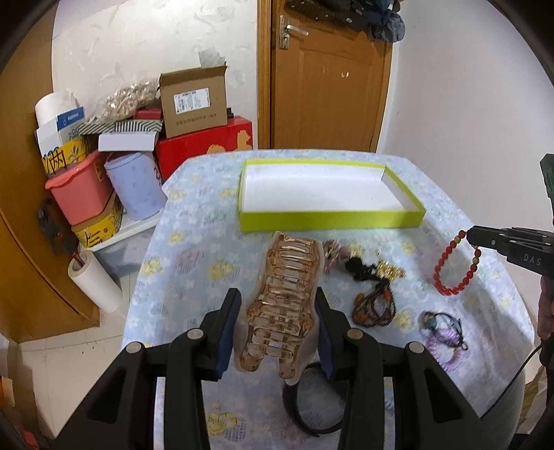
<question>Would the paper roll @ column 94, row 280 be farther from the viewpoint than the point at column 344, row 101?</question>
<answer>No</answer>
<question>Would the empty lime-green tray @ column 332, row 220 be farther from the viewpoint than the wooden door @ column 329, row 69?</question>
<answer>No</answer>
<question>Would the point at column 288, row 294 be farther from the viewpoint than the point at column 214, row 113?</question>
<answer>No</answer>
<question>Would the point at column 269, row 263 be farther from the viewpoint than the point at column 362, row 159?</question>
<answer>No</answer>
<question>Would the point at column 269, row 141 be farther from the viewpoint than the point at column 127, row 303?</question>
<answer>Yes</answer>
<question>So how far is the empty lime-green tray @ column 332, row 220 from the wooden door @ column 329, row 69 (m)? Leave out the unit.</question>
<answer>1.031</answer>
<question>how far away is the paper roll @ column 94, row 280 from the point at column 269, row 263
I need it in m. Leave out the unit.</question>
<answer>0.795</answer>
